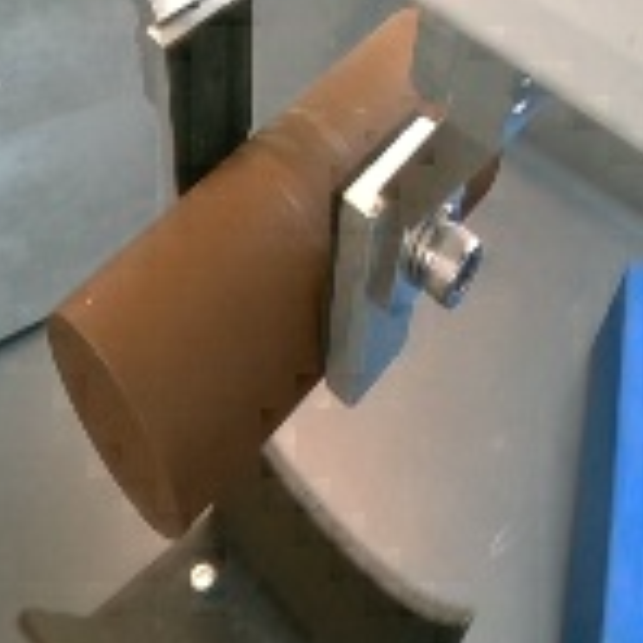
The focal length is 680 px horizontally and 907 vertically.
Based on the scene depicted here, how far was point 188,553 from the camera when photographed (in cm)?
29.7

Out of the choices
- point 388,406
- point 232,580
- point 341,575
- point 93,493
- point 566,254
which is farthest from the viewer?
point 566,254

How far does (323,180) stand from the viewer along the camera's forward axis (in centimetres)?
13.1

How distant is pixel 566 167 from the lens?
0.605 meters

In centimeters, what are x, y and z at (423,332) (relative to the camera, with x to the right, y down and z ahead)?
(6.3, 0.6, 43.9)

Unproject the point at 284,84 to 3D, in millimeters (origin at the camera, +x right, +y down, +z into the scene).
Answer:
(-29, -132, 520)

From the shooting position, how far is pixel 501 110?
10.5 cm

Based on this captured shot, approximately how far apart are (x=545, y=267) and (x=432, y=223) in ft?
1.379

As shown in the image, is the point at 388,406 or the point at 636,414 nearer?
the point at 636,414

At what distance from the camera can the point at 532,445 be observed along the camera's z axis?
1.295 ft

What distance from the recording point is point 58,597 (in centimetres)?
27.8

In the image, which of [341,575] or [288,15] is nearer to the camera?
[341,575]

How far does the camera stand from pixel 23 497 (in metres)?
0.306

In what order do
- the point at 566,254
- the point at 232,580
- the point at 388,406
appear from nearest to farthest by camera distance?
the point at 232,580, the point at 388,406, the point at 566,254

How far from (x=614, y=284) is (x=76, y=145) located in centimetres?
37.7

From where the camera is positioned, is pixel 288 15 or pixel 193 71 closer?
pixel 193 71

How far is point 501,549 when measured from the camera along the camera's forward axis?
0.343m

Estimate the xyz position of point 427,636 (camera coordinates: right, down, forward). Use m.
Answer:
(0.037, 0.082, 0.234)

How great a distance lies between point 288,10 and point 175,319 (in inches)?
17.87

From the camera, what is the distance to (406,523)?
0.342m

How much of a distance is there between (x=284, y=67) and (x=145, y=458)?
43.9 centimetres

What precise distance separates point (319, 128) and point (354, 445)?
0.244 meters
